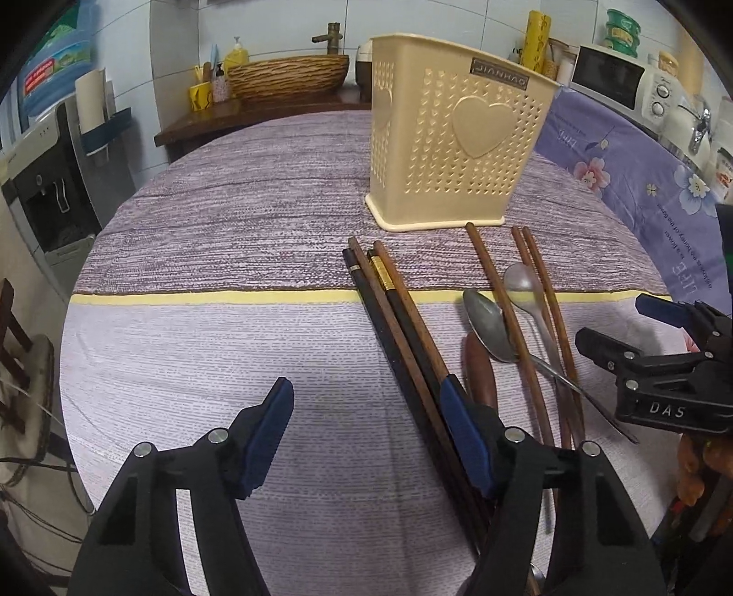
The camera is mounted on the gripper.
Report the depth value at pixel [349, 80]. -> Its depth is about 82.2 cm.
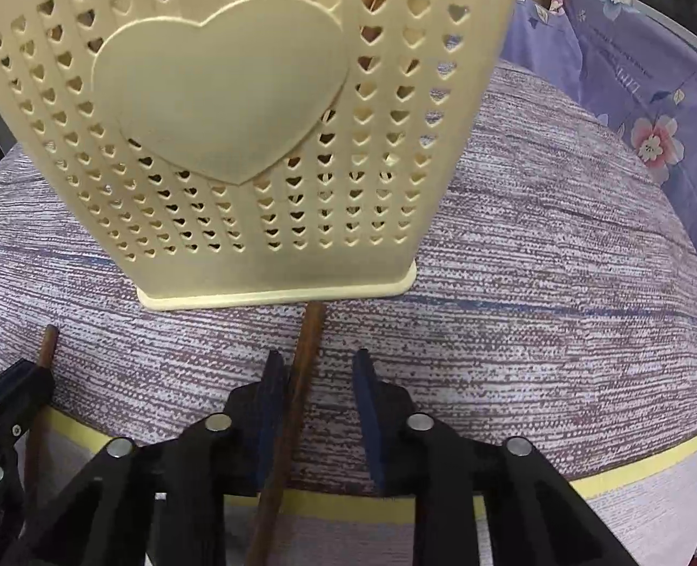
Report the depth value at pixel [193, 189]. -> Its depth is about 8.7 cm.
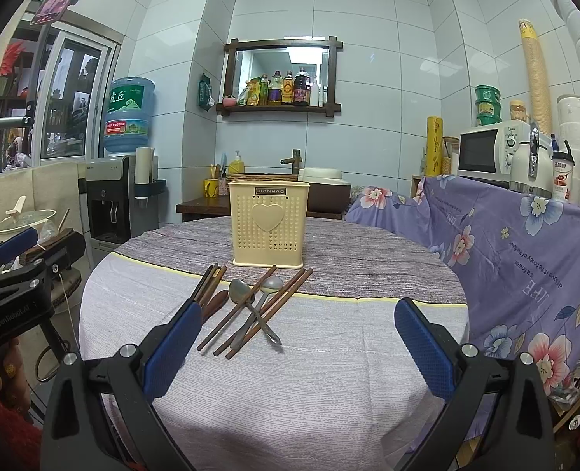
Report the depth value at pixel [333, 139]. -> Its depth is about 135.4 cm.
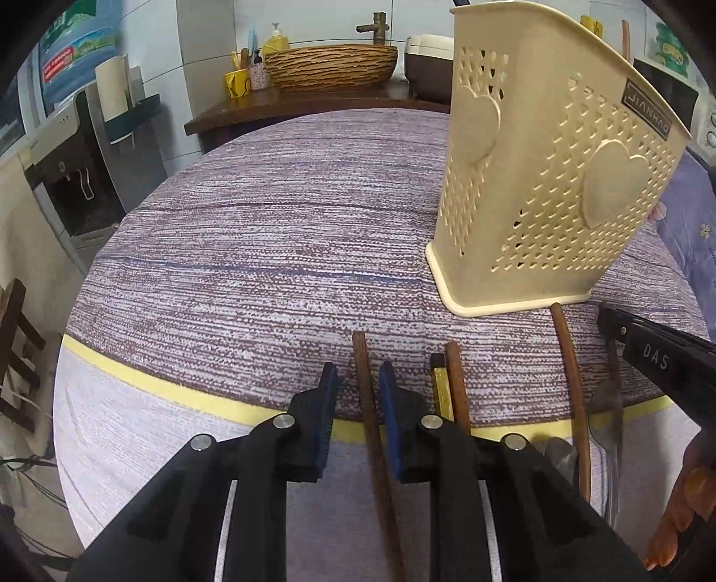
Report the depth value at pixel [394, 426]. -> Its depth is about 7.8 cm.
